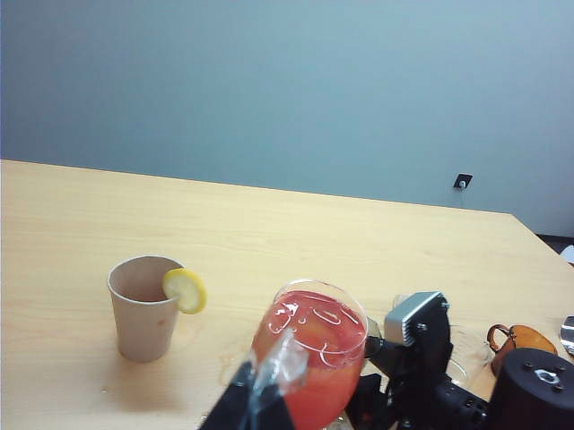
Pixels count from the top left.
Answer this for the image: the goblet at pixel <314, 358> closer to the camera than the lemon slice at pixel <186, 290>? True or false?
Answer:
true
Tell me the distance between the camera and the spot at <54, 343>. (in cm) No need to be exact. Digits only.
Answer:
43
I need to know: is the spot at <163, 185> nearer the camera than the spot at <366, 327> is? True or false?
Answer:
false
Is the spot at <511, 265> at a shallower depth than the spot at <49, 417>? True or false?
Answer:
false
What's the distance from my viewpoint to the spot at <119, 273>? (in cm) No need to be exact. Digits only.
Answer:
41
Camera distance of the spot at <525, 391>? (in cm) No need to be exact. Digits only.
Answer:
29
